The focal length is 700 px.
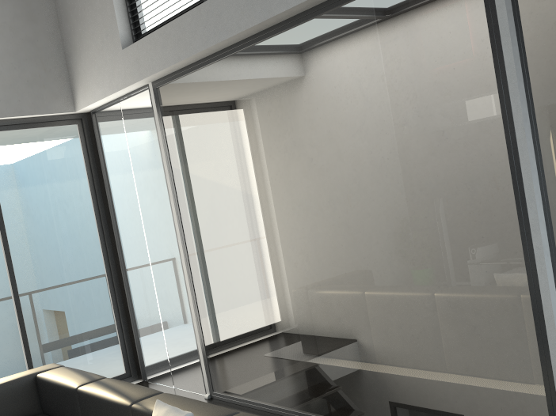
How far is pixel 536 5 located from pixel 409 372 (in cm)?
212

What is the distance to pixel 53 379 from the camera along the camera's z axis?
4.73 meters

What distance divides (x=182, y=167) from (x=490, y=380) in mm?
3029

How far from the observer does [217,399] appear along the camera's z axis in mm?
5843

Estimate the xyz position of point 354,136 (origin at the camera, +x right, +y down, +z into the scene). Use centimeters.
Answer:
(45, -42, 414)

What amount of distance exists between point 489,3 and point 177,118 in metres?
2.94

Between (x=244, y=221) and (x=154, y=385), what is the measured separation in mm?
2399

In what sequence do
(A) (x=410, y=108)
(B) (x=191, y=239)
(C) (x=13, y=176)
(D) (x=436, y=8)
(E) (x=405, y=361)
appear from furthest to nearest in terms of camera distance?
(C) (x=13, y=176)
(B) (x=191, y=239)
(E) (x=405, y=361)
(A) (x=410, y=108)
(D) (x=436, y=8)

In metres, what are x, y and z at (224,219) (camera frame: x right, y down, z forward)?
(-0.41, 0.09, 5.34)

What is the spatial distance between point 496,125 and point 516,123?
10 cm

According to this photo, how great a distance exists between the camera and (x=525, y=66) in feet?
10.9

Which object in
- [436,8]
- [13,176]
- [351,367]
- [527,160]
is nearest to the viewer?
[527,160]

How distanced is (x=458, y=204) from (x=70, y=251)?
426 centimetres

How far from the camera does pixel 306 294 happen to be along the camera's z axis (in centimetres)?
472

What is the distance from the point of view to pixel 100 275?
22.5ft

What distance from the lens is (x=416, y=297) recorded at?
397 cm

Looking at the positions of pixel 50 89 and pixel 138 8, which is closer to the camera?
pixel 138 8

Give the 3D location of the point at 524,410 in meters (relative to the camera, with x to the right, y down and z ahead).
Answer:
(1.25, 1.03, 3.52)

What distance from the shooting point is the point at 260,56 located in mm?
4689

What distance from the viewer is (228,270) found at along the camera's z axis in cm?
541

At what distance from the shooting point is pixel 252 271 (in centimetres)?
517

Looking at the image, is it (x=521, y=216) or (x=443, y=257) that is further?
(x=443, y=257)

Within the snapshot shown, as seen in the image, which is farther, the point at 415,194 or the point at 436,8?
the point at 415,194
